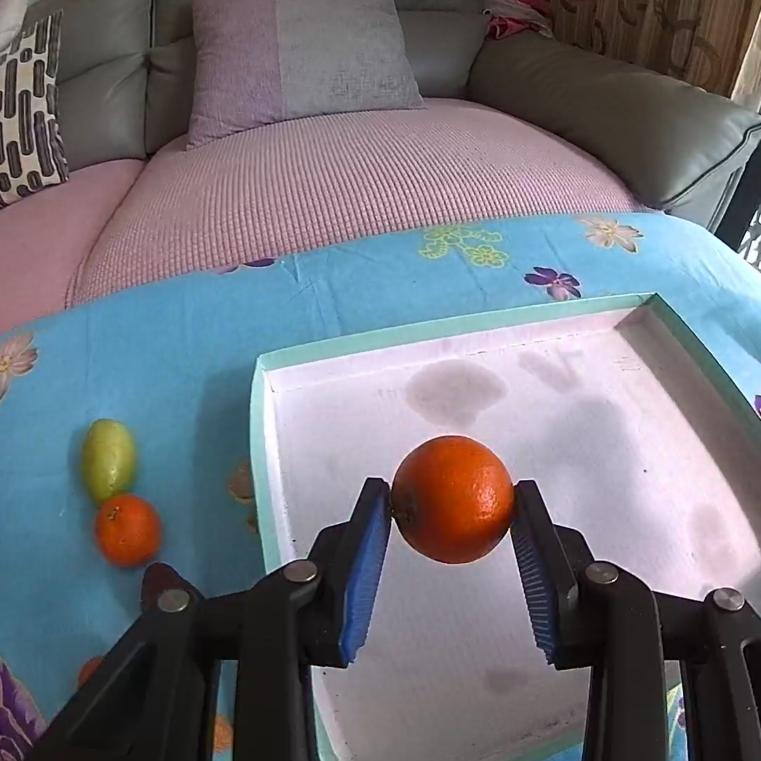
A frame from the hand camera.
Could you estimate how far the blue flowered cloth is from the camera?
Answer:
10.0 inches.
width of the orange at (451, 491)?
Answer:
Approximately 1.2 inches.
